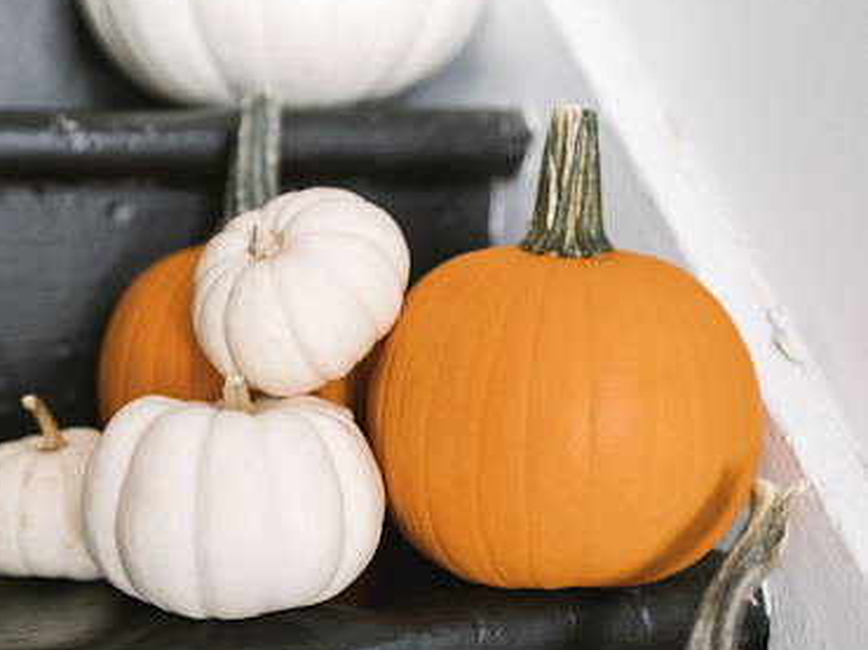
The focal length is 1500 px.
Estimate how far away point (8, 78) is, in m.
0.843
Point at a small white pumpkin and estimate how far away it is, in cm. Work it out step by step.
Pixel: (233, 503)
Endpoints: (83, 508), (383, 500)
Size in the image = sqrt((383 - 83)**2 + (508 - 500)**2) = 300 px
Actual size ~ 11.5 cm
Depth = focal length * actual size / size in the image = 1500 * 11.5 / 300 = 57.5 cm
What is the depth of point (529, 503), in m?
0.587
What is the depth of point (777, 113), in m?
0.642
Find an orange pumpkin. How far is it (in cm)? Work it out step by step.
Pixel: (566, 400)
Endpoints: (557, 109), (571, 583)
Size in the image = sqrt((571 - 557)**2 + (583 - 109)**2) = 474 px
Actual size ~ 18.9 cm
Depth = focal length * actual size / size in the image = 1500 * 18.9 / 474 = 59.8 cm
